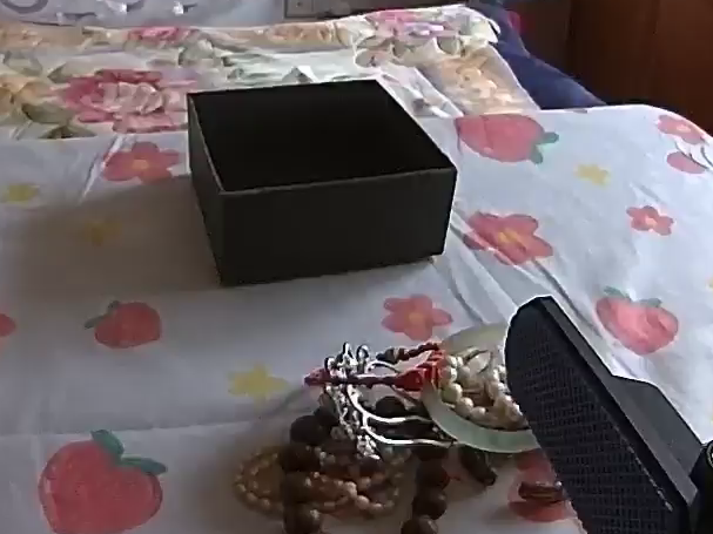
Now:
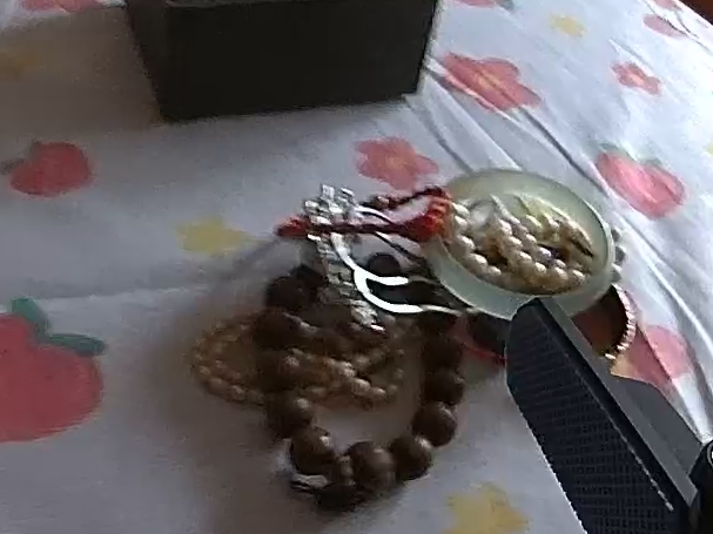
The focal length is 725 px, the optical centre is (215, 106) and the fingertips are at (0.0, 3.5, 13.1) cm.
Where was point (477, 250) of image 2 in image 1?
[467, 394]
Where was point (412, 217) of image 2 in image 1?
[414, 369]
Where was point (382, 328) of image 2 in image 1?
[381, 457]
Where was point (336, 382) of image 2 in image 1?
[343, 498]
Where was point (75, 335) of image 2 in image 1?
[143, 458]
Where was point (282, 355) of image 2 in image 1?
[302, 476]
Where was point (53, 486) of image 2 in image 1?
out of view
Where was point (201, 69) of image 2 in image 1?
[252, 244]
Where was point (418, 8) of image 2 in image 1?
[438, 186]
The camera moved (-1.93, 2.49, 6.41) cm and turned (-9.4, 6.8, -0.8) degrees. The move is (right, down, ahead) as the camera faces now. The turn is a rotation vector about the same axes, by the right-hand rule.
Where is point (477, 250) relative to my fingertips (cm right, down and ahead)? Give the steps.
Same point in image 1: (467, 394)
Lens distortion: too large to triangulate
Estimated depth ≈ 23.1 cm
Right of the camera ≈ 8.9 cm
Down from the camera ≈ 4.9 cm
From the fingertips = (right, down, depth) - fingertips = (8.9, 4.9, 23.1) - (0.0, 3.5, 13.1) = (8.9, 1.4, 10.0) cm
Between the fingers? no
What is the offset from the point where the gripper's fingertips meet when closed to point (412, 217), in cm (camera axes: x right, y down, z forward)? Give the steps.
Same point in image 1: (414, 369)
Lens distortion: too large to triangulate
Estimated depth ≈ 23.4 cm
Right of the camera ≈ 6.6 cm
Down from the camera ≈ 3.7 cm
From the fingertips = (right, down, depth) - fingertips = (6.6, 3.7, 23.4) - (0.0, 3.5, 13.1) = (6.6, 0.2, 10.3) cm
Between the fingers? no
